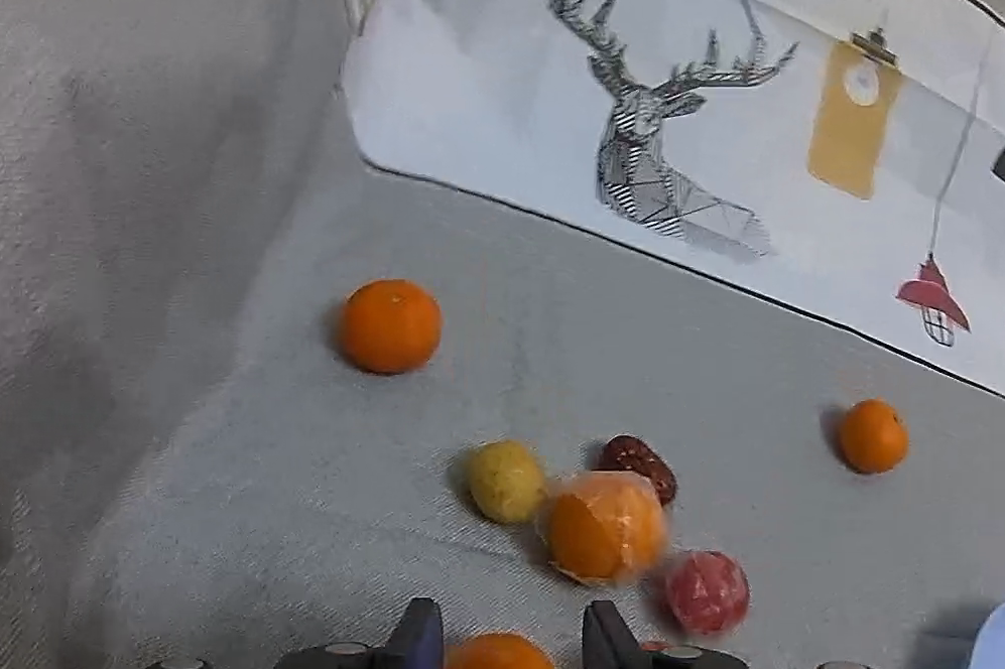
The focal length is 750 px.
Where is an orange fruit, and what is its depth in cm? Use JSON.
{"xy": [389, 332], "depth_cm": 27.1}
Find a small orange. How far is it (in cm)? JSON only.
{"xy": [871, 437], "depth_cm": 35.1}
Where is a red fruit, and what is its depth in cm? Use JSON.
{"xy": [709, 591], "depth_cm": 24.9}
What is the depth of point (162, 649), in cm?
18.9
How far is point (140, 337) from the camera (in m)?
0.187
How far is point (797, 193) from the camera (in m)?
0.474
